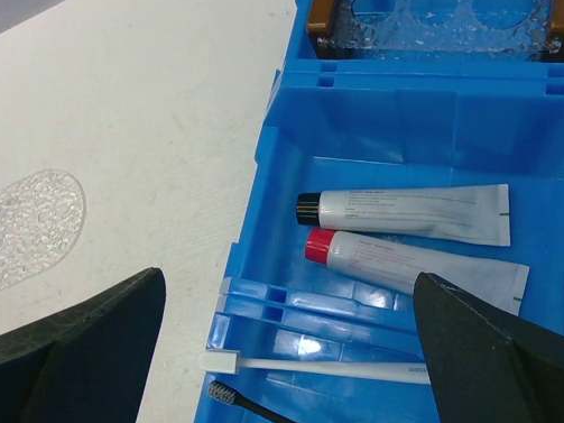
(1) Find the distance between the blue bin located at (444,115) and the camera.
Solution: about 286 mm
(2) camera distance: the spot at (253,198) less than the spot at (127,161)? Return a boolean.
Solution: true
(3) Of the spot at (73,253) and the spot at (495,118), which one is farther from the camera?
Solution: the spot at (73,253)
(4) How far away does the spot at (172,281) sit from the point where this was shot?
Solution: about 410 mm
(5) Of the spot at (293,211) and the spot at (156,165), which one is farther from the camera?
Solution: the spot at (156,165)
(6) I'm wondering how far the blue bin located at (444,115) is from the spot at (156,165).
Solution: about 289 mm
